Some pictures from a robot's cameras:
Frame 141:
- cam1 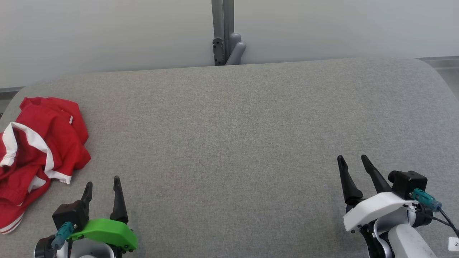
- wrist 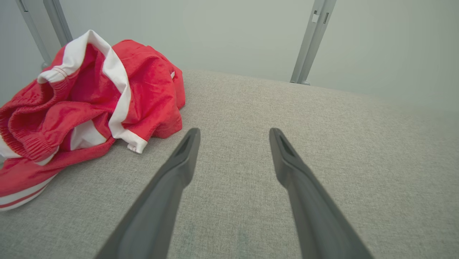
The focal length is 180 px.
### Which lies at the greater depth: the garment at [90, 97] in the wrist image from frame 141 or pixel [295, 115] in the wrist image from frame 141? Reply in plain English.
Pixel [295, 115] in the wrist image from frame 141.

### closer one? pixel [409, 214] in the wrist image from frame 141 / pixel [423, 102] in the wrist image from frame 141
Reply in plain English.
It's pixel [409, 214] in the wrist image from frame 141.

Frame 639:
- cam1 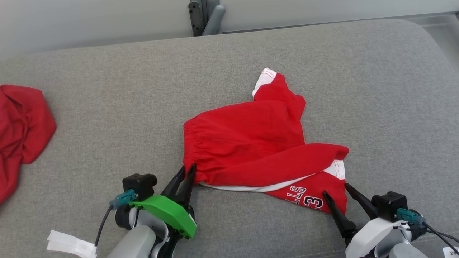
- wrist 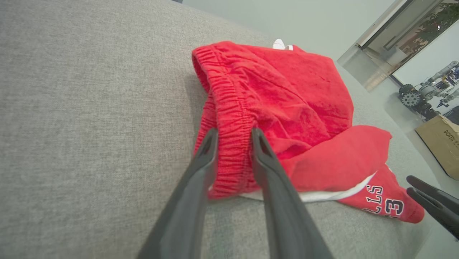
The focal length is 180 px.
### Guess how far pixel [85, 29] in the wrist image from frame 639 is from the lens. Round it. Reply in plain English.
15 centimeters, roughly.

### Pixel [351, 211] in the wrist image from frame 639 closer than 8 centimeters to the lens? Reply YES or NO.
NO

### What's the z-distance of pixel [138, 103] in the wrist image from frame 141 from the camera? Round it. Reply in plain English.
I'd say 23 centimeters.

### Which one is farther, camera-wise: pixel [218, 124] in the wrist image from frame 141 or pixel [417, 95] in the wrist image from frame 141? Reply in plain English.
Probably pixel [417, 95] in the wrist image from frame 141.

